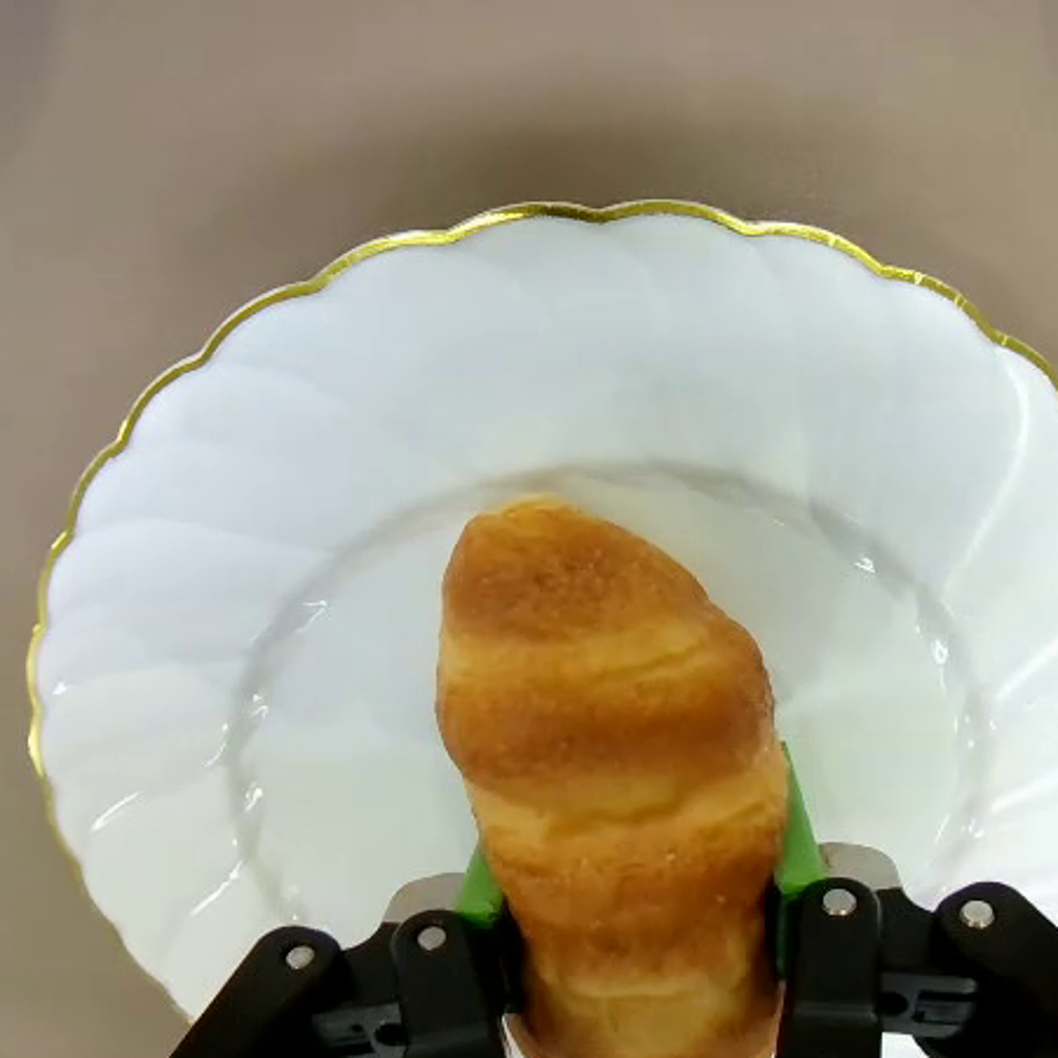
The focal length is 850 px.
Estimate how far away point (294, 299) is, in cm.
10.9
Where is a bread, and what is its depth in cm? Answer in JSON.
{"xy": [606, 709], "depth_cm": 10.6}
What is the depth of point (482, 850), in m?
0.121
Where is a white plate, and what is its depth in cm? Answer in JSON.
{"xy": [876, 479], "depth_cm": 12.3}
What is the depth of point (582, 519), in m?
0.112
